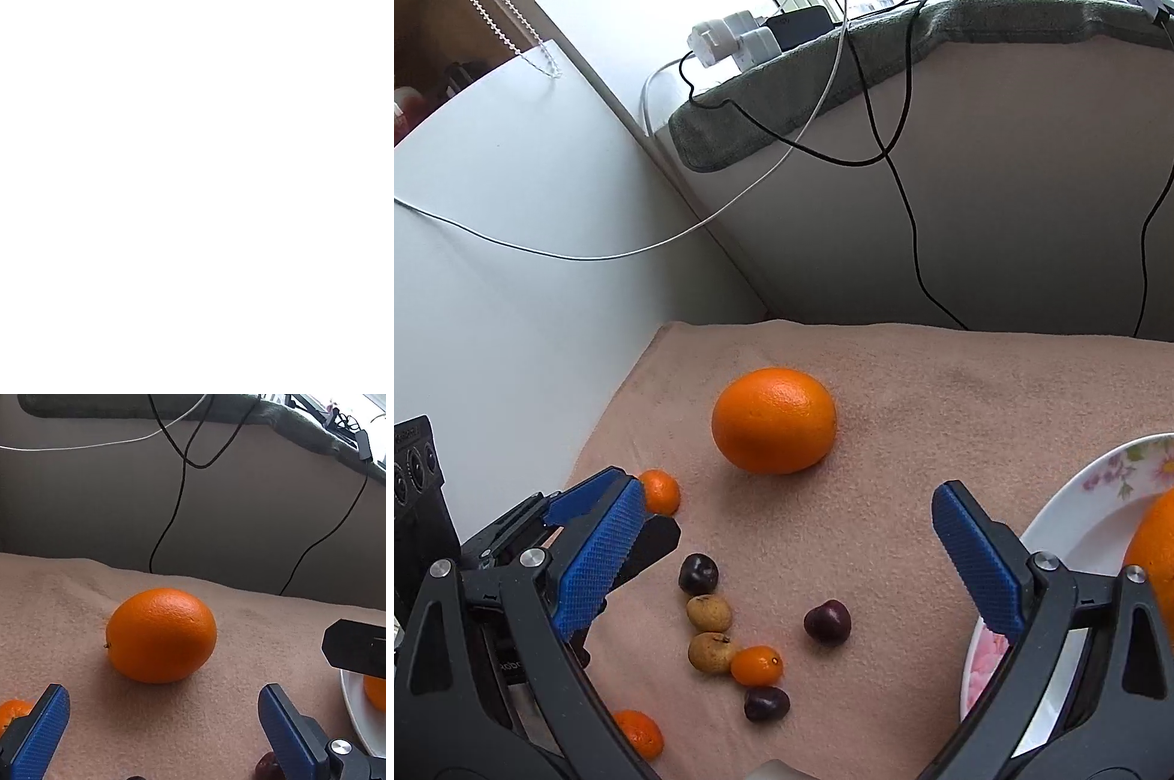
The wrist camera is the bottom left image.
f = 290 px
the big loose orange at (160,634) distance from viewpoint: 173mm.
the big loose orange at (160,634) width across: 73mm.
